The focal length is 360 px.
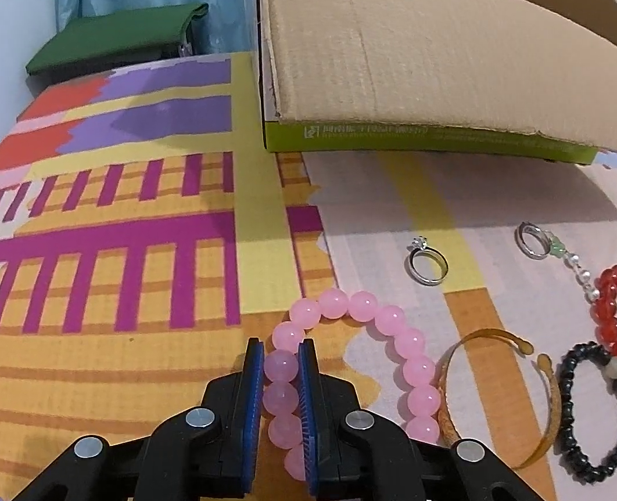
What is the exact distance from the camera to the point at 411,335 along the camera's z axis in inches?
5.39

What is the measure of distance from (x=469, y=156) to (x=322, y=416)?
0.715 feet

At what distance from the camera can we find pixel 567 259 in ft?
0.572

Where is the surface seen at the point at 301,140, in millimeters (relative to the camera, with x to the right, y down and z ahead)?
(-3, -67, 210)

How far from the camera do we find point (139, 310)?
0.137 m

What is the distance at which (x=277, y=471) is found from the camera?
10.2 centimetres

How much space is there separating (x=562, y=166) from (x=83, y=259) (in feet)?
1.151

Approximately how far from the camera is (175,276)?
15.0 cm

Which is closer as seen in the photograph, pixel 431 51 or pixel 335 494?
pixel 335 494

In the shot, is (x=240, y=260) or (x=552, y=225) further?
(x=552, y=225)

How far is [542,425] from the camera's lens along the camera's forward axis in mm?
113

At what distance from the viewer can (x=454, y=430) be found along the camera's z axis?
0.370 feet

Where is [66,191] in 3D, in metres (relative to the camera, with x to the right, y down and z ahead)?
(-0.150, -0.039, 0.186)

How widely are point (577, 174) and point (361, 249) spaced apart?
23.2 cm

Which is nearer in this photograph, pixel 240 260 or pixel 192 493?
pixel 192 493

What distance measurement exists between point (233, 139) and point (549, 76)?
19.5 cm

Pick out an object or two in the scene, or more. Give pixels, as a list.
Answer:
- pink round-bead bracelet (362, 349)
- gold open bangle (499, 402)
- black bead bracelet (598, 413)

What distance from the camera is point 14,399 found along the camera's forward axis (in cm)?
10.2
